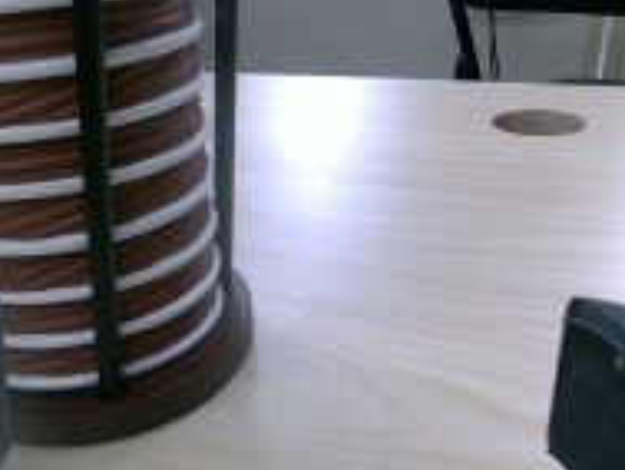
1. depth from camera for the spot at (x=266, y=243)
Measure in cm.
30.3 cm
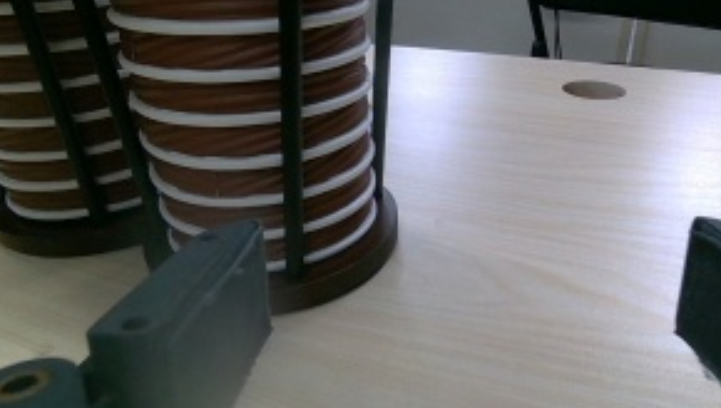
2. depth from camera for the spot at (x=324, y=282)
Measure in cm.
20.6 cm
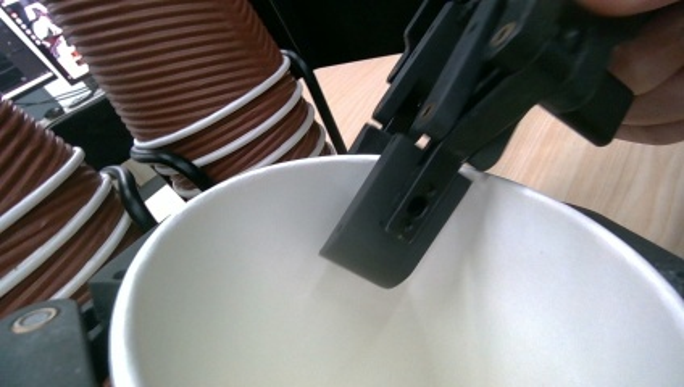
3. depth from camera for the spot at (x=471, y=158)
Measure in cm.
8.0 cm
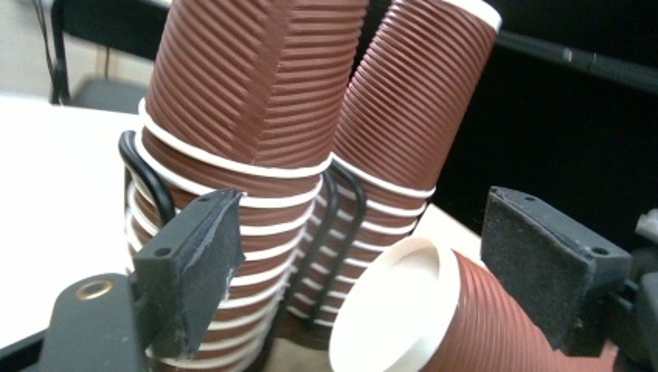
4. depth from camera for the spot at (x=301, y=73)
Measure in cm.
12.1 cm
